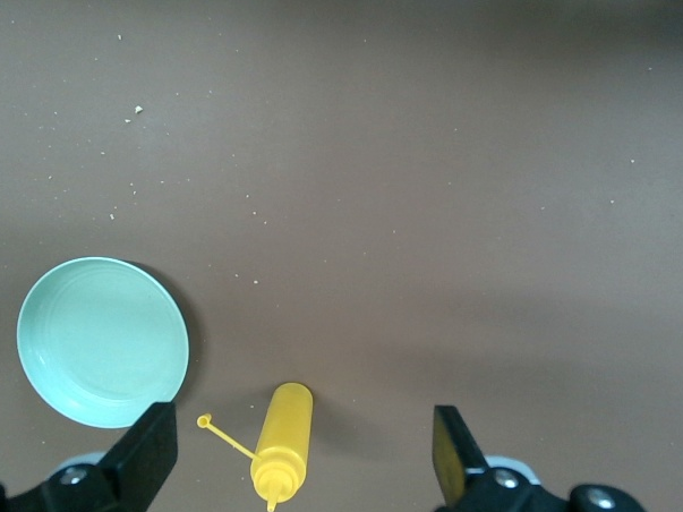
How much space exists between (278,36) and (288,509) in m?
0.544

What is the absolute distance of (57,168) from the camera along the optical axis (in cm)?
48.9

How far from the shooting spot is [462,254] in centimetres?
48.0

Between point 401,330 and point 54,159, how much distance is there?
43.6 cm

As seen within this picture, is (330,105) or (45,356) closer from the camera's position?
(330,105)

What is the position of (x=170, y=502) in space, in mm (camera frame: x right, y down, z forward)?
(-211, 305, 535)

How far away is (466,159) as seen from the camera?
0.468 m

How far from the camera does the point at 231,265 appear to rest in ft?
1.620

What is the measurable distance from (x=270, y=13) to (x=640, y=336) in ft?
1.752

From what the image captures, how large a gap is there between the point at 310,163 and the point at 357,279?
0.448 feet

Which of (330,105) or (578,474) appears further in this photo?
(578,474)

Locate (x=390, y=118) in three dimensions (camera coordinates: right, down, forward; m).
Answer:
(0.052, -0.147, 0.466)

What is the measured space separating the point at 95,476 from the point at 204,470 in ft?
1.576

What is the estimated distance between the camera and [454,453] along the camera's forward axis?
119mm

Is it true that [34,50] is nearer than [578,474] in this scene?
Yes

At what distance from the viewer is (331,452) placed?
51.6 cm

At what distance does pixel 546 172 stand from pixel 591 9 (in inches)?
6.62

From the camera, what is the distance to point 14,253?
1.654 ft

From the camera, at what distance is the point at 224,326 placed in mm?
503

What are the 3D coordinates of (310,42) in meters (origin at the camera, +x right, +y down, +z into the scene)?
(-0.032, -0.226, 0.460)

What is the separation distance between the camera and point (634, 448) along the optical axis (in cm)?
49.8
